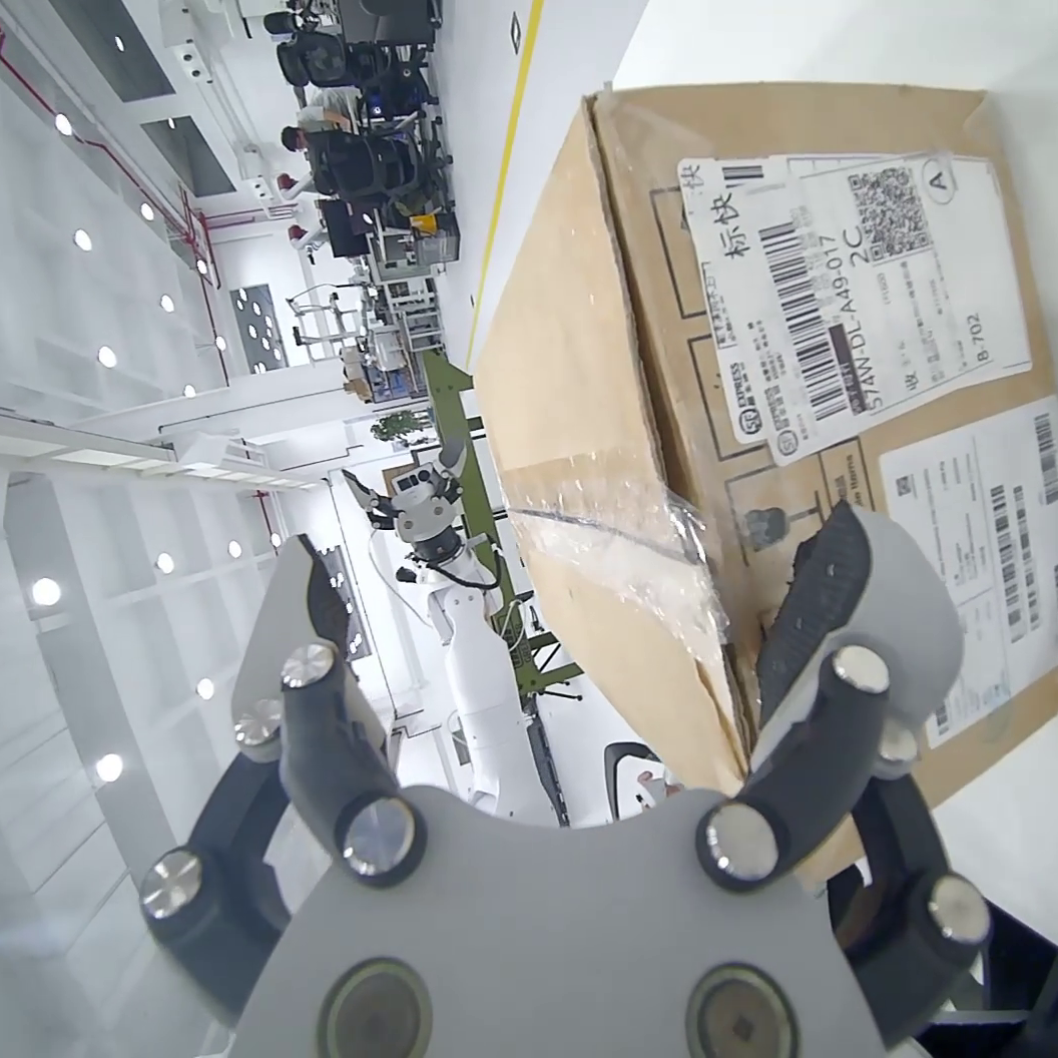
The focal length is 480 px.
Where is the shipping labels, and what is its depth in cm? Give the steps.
Location: (857, 301)
Edges: (832, 155), (888, 420)
Size in pixels = sqrt((888 - 832)^2 + (420 - 155)^2) = 271 px
Real size ≈ 7.7 cm
Distance = focal length * real size / size in pixels = 480 * 7.7 / 271 = 13.6 cm
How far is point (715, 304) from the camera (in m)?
0.119
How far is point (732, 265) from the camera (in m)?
0.120
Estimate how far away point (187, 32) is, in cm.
365.9
